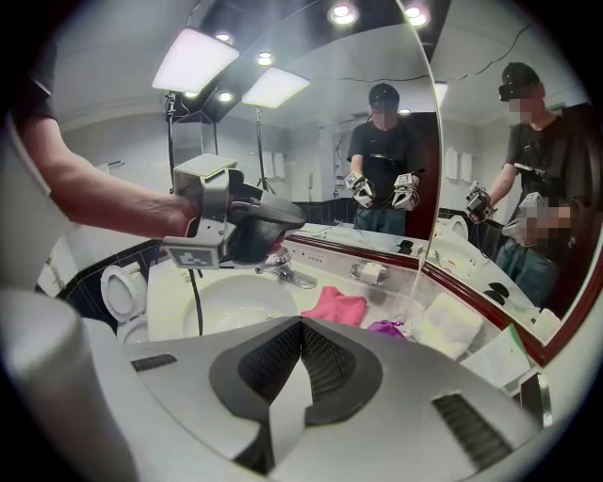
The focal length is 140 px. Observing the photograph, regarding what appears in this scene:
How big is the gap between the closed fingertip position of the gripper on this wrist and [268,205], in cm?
12.3

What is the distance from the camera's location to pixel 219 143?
1246 mm

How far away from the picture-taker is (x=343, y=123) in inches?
66.12

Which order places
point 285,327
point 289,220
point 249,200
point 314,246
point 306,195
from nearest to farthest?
1. point 285,327
2. point 249,200
3. point 289,220
4. point 314,246
5. point 306,195

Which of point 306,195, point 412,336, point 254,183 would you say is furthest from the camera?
point 306,195

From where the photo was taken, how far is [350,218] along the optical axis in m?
2.578

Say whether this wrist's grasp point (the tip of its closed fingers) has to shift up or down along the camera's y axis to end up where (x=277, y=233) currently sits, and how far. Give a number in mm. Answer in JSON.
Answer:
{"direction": "up", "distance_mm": 67}

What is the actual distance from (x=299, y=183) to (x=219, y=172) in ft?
7.035

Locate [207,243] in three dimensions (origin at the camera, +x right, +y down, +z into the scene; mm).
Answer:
(-93, -1, 123)

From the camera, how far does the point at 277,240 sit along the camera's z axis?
20.5 cm

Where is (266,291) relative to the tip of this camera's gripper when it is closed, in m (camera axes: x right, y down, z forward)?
(-0.121, 0.111, 0.362)

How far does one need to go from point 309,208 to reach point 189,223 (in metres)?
2.134

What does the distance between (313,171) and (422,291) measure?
201.7 centimetres

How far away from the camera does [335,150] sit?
2031 millimetres

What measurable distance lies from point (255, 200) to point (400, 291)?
458 millimetres

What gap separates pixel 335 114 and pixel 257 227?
2.303 meters

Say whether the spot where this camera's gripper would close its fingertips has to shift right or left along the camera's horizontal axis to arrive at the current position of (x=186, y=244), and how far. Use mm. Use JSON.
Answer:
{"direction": "left", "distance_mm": 105}

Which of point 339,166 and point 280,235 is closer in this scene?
point 280,235

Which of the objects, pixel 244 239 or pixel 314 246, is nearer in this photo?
pixel 244 239

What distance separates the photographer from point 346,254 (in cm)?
45.4

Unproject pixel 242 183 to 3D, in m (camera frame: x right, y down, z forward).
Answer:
(-0.077, -0.078, 0.164)

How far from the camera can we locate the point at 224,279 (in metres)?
0.538

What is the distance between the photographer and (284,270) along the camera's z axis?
1.695 ft

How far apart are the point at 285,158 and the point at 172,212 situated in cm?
221.3

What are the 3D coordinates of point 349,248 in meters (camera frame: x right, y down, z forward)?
(0.147, 0.013, 0.446)

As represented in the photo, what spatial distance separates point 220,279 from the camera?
1.773 ft
